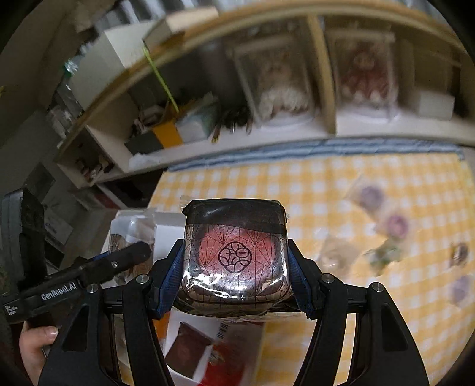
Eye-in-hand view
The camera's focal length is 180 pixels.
which is nearer, the round emblem or the yellow checked cloth -> The round emblem.
I'm wondering whether the round emblem is less wide than 0.8 centimeters. (Y/N) -> N.
